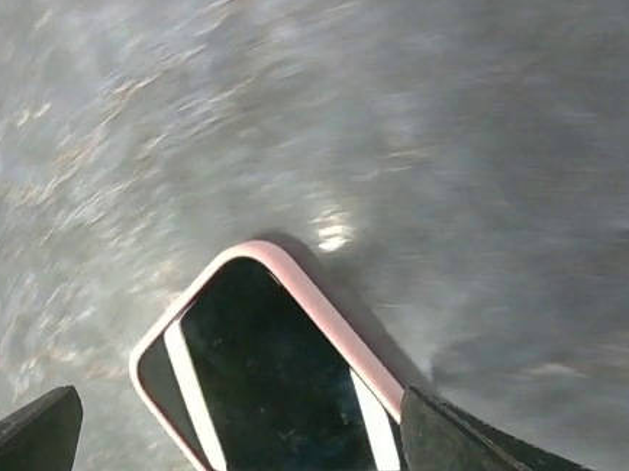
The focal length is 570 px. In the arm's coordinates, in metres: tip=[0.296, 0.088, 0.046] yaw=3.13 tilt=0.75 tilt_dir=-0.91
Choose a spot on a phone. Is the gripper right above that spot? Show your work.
Phone: at (254, 371)
Where the gripper would land: (287, 365)
Error right in the image: about -0.011 m
Error up in the image: about -0.005 m
Image right, in the arm's axes = (cos(yaw), sin(yaw)) = (cos(3.13), sin(3.13)) = (-1.000, 0.012)
Image up, in the arm's axes = (-sin(yaw), cos(yaw)) = (-0.012, -1.000)
Move = error right * image right + error up * image up = -0.011 * (-1.000, 0.012) + (-0.005) * (-0.012, -1.000) = (0.011, 0.005) m
Goal = tip + move = (0.296, 0.088) + (0.011, 0.005) = (0.307, 0.093) m
Distance to move = sqrt(0.011^2 + 0.005^2) = 0.012 m
Lined up (within 0.02 m)? 0.012 < 0.02, so yes
